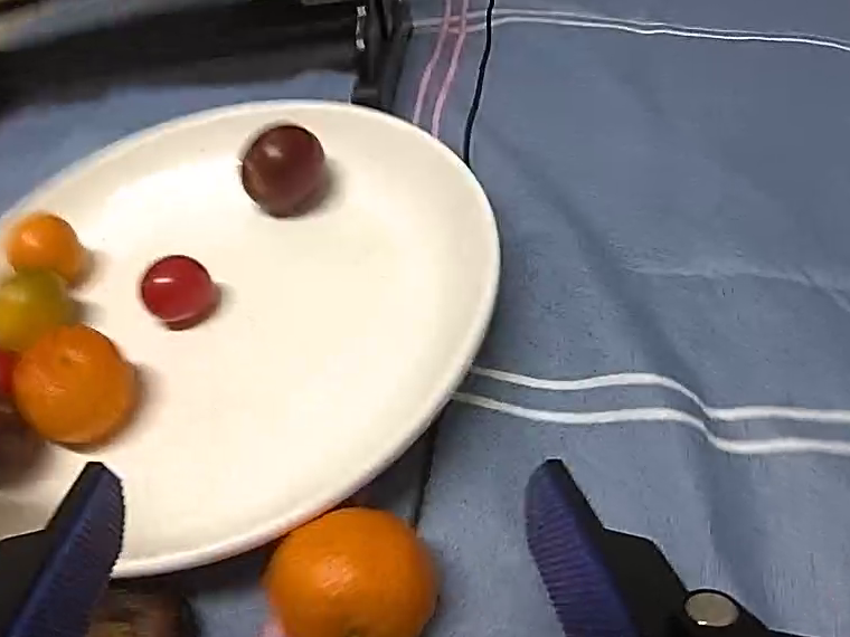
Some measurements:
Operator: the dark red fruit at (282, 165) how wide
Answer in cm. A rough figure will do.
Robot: 4
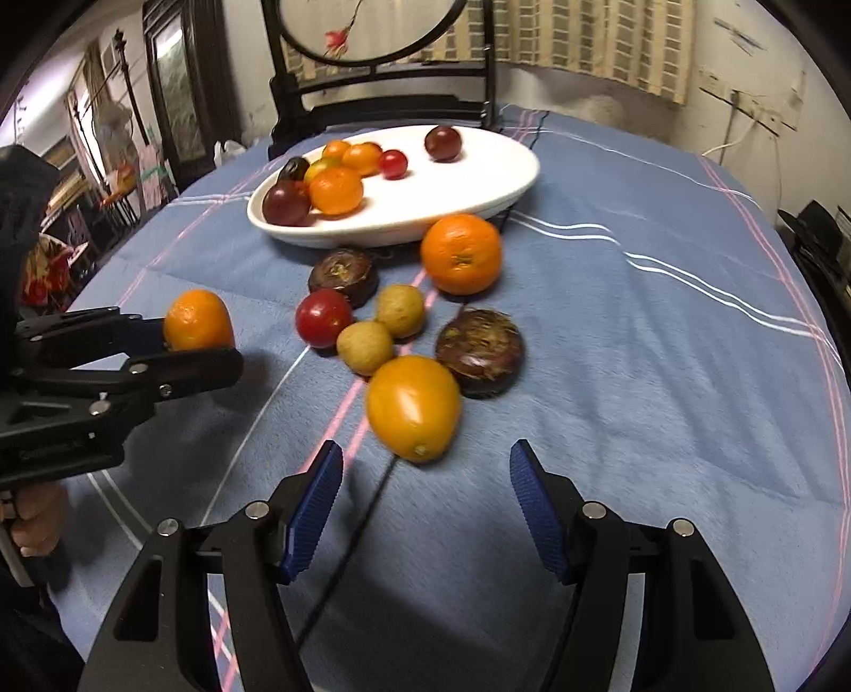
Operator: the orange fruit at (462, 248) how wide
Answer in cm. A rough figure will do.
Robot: 4
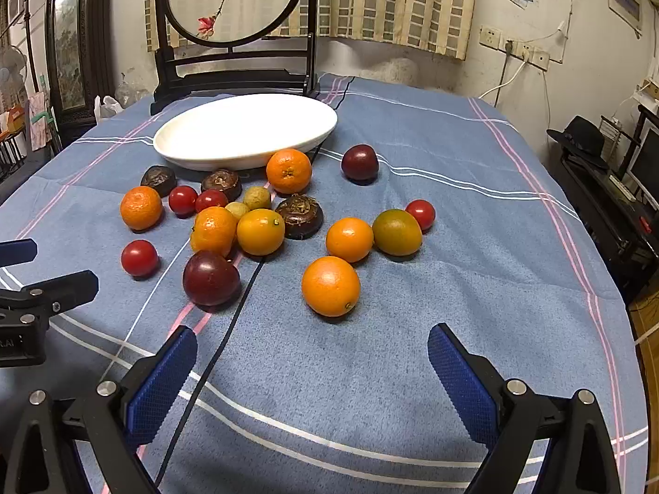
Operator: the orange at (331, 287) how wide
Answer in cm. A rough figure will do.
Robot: 4
